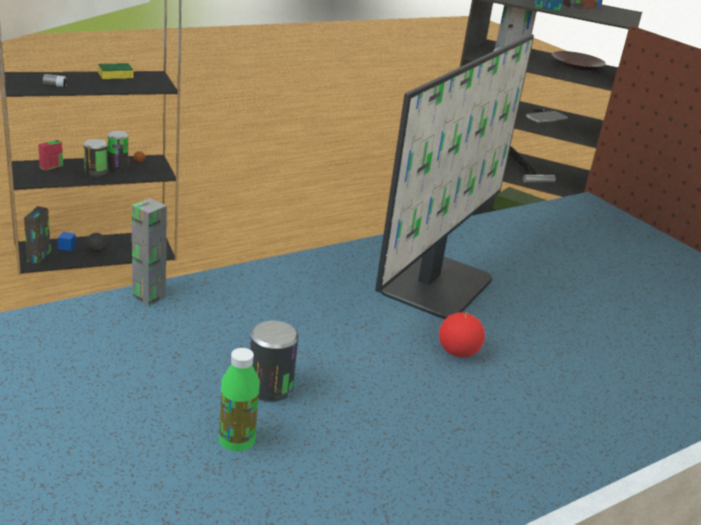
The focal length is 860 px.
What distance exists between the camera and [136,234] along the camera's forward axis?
150.2 cm

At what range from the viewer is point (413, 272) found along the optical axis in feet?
5.761

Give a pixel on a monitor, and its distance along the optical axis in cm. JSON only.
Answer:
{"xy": [448, 177], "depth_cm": 157.0}

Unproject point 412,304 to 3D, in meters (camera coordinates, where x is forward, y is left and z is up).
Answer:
(1.652, -0.119, -0.082)

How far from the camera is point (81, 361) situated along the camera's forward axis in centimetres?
139.0

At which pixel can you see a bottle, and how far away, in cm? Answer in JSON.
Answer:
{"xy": [239, 402], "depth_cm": 120.4}

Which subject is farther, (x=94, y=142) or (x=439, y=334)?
(x=94, y=142)

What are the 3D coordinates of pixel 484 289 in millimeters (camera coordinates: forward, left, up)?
(1742, -271, -54)

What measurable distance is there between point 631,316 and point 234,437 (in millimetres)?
888

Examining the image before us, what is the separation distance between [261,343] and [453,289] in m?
0.538

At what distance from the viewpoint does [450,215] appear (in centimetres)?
165.7

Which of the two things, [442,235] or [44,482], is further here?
[442,235]

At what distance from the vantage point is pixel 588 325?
167.2 centimetres

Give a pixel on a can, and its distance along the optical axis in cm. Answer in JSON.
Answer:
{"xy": [274, 359], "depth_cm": 131.0}

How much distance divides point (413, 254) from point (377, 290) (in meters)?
0.124

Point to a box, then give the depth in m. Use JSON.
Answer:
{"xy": [149, 251], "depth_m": 1.500}

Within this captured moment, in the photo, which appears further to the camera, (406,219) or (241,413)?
(406,219)

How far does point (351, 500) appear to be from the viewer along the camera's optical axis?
46.73 inches

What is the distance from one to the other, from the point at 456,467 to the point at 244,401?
332mm

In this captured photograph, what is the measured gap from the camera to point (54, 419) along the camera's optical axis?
49.71 inches

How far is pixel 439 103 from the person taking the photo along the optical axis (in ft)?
4.631
